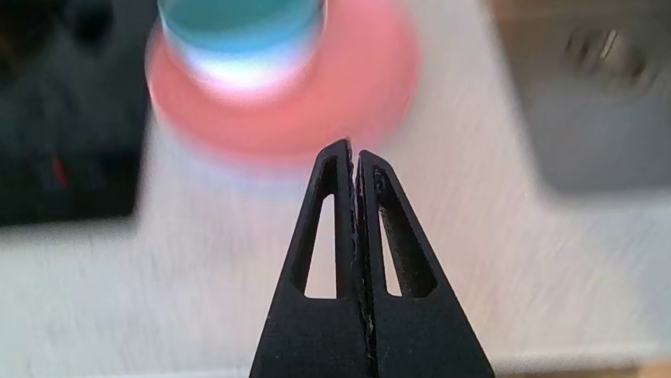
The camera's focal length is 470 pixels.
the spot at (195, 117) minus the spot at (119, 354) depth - 54mm
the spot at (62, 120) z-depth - 370mm
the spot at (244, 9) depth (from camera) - 343mm
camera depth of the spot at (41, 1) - 431mm
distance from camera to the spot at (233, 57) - 321mm
